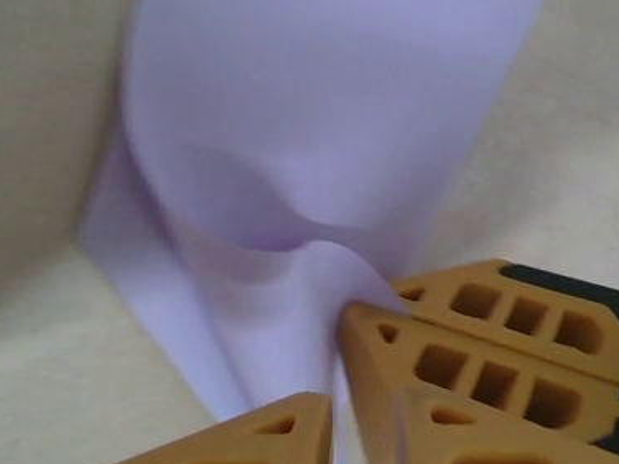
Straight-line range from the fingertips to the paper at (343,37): 2.5 inches.
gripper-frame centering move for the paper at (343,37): 0.1 inches left and 1.7 inches up.
